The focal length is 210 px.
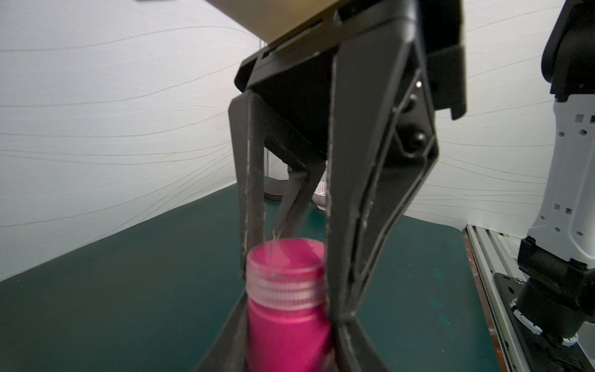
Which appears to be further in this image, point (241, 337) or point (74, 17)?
point (74, 17)

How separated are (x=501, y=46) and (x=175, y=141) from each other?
2.717ft

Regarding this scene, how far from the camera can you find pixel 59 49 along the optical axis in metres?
0.35

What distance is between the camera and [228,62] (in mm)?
660

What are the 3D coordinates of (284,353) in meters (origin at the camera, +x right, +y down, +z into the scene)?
(-0.003, 0.053, 0.068)

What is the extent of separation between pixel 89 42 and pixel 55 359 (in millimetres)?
468

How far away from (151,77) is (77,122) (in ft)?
0.56

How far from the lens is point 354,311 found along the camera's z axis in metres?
0.07

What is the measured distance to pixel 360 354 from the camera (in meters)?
0.06

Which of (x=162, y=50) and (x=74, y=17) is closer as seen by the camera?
(x=74, y=17)

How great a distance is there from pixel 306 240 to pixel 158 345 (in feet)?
1.03

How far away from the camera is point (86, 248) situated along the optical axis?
1.396 feet

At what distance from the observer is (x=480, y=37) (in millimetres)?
493

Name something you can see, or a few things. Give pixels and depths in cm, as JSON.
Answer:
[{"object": "paint jar", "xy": [287, 325], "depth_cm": 6.7}]

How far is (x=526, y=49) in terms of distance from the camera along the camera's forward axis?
1.522 feet

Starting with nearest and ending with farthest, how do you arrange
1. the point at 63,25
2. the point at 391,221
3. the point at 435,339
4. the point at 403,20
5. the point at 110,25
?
the point at 403,20
the point at 391,221
the point at 435,339
the point at 63,25
the point at 110,25

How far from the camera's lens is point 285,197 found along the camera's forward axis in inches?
5.48

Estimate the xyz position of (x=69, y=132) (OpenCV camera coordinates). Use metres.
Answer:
(-0.417, -0.082, 0.387)
